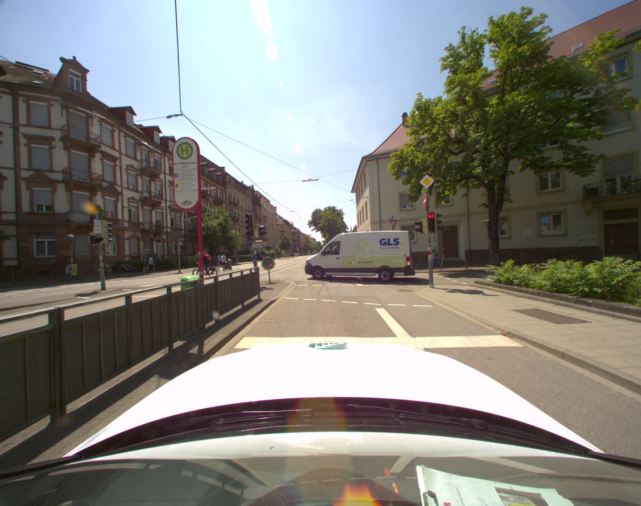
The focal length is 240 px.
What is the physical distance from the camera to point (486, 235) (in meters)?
19.1

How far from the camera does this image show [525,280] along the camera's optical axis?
760 cm

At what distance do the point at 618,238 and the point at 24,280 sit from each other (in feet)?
140

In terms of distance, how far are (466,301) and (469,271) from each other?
31.3 ft

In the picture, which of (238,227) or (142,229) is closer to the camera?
(142,229)

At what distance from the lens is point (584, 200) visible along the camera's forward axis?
1511cm

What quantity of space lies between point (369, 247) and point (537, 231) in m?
14.1

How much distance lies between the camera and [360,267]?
1239 cm

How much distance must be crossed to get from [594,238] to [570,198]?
2.92m

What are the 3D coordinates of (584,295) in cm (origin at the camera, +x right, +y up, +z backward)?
(631, -105, -582)

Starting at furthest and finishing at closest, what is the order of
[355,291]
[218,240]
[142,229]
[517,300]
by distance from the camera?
[218,240], [142,229], [355,291], [517,300]

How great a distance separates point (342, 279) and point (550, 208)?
52.6ft

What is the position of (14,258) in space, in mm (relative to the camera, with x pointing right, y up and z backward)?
(-25423, -585, -19621)

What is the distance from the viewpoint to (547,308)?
18.8 feet

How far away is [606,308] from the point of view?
4988mm

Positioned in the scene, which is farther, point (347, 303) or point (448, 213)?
point (448, 213)

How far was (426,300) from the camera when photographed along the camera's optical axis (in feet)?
24.3

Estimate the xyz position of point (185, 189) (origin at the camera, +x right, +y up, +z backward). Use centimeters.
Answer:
(-267, 118, -460)

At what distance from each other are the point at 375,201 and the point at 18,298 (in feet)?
75.6

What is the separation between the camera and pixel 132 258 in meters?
26.8

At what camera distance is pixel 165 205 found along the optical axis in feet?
106

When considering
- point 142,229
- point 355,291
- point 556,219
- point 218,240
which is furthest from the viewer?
point 218,240

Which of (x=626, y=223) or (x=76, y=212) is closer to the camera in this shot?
(x=626, y=223)
